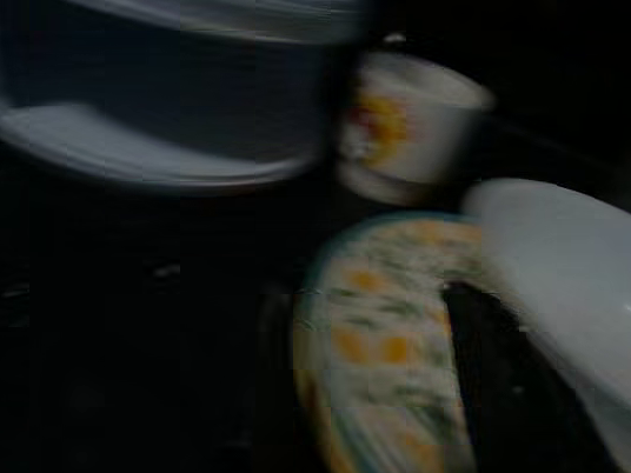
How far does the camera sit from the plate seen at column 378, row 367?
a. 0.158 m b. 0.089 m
a.
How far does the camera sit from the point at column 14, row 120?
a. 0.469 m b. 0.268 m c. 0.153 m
b.
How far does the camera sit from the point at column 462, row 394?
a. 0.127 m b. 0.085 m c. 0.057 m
b.
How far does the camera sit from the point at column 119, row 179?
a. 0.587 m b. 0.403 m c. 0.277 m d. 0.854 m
c.
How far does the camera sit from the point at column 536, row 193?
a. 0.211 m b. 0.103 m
a.
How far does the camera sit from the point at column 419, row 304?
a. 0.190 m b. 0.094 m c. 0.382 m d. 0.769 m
a.
